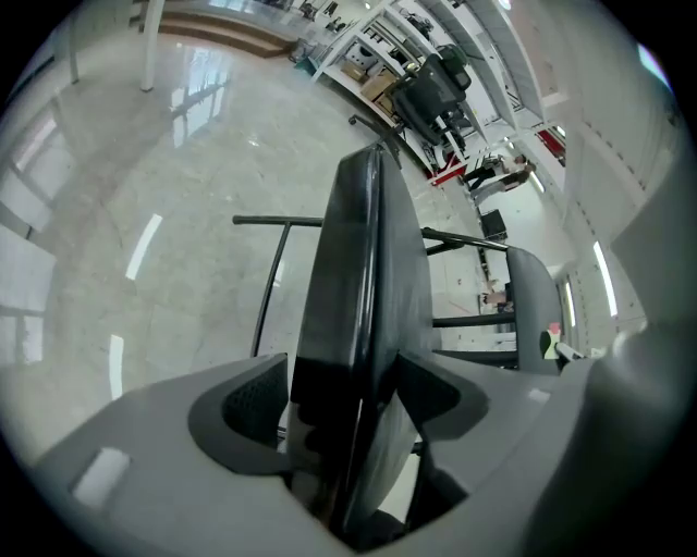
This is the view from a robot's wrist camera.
Is distance camera to the surface at (x=261, y=156) smaller than 400 millimetres?
No.
Next: the surface at (x=210, y=213) or the surface at (x=237, y=150), which is closer to the camera?
Comparing the surface at (x=210, y=213) and the surface at (x=237, y=150), the smaller distance from the camera belongs to the surface at (x=210, y=213).
Which sits in front relative to the camera, the surface at (x=432, y=273) or the surface at (x=206, y=329)?
In the depth comparison of the surface at (x=432, y=273) and the surface at (x=206, y=329), the closer one is the surface at (x=206, y=329).
I want to know how far the surface at (x=304, y=252) is from the camera. Roughly is fine.
In camera coordinates, the surface at (x=304, y=252) has a depth of 682 millimetres.
Kindly provide the distance between the surface at (x=304, y=252) and the surface at (x=261, y=156). Roughly is fine.
As the crow flies, the surface at (x=304, y=252) to the surface at (x=261, y=156) is 516 millimetres.
How far does the camera sit from the surface at (x=460, y=212)? Roughly is fine.
The surface at (x=460, y=212) sits 3113 millimetres from the camera.
Estimate the real-world distance between the surface at (x=432, y=273) and the surface at (x=237, y=150). Roughly is fine.
The direct distance between the surface at (x=432, y=273) and the surface at (x=237, y=150) works out to 1693 millimetres.
